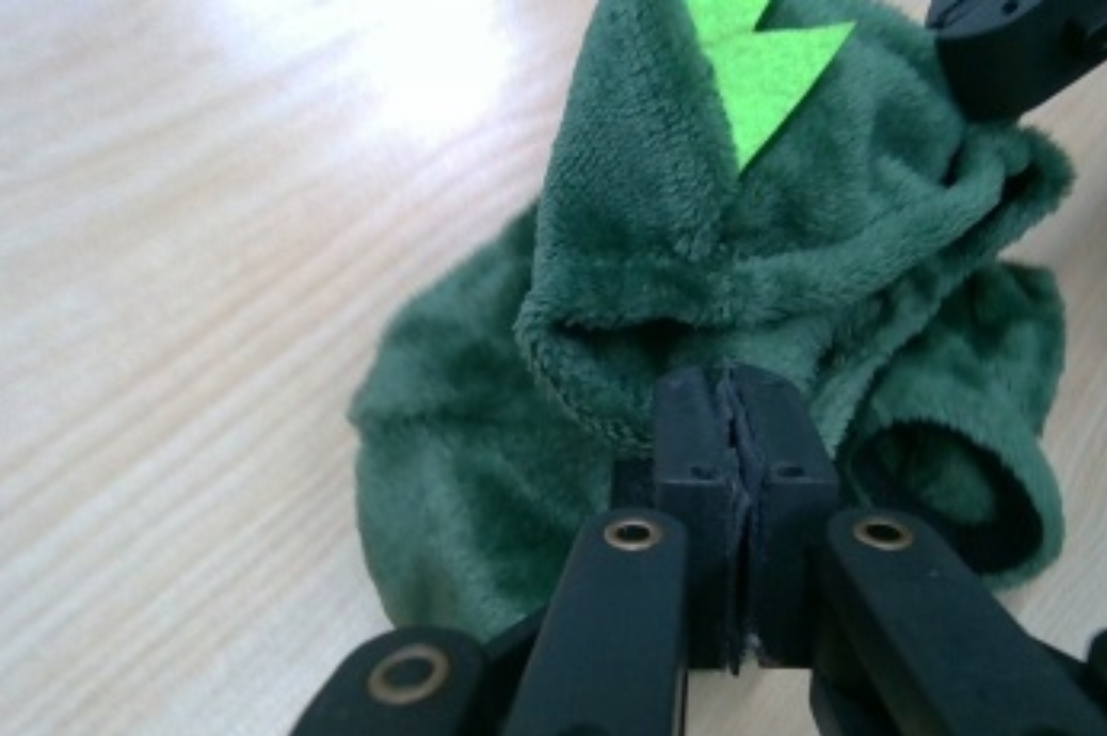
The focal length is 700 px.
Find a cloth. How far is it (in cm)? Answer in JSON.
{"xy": [807, 264], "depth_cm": 12.0}
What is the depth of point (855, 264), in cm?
12.0
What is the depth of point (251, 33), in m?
0.26
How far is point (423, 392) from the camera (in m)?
0.13
